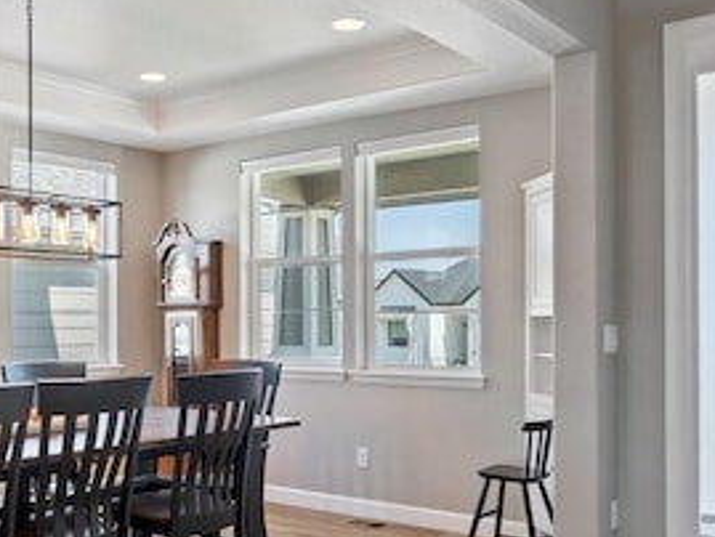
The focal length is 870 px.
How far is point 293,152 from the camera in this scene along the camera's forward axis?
5.97 meters

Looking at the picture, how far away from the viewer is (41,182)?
5.88 metres

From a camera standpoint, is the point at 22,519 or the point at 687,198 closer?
the point at 22,519

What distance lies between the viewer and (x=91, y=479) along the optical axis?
10.6 ft

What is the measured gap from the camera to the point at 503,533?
4.82m

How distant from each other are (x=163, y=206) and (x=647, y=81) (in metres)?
3.84

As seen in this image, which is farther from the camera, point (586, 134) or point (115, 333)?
point (115, 333)

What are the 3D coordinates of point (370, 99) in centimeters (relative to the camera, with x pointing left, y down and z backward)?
(-6, -100, -525)

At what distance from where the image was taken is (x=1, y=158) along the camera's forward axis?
5549 millimetres

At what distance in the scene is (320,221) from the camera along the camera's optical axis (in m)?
5.95

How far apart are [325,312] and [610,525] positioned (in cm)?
250

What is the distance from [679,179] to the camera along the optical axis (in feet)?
13.1

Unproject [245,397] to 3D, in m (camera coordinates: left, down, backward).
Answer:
(0.51, 0.58, -3.81)

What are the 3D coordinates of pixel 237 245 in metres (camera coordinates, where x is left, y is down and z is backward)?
(0.88, -0.16, -6.24)

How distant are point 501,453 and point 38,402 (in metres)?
2.81

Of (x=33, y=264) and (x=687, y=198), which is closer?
(x=687, y=198)

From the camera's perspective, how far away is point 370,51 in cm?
512

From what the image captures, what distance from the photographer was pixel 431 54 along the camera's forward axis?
493 cm

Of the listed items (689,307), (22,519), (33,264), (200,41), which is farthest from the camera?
(33,264)

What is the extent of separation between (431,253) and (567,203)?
4.83ft

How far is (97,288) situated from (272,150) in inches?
64.7

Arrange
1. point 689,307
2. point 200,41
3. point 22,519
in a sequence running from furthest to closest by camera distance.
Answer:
point 200,41 > point 689,307 > point 22,519

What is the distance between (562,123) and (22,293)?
3719 mm
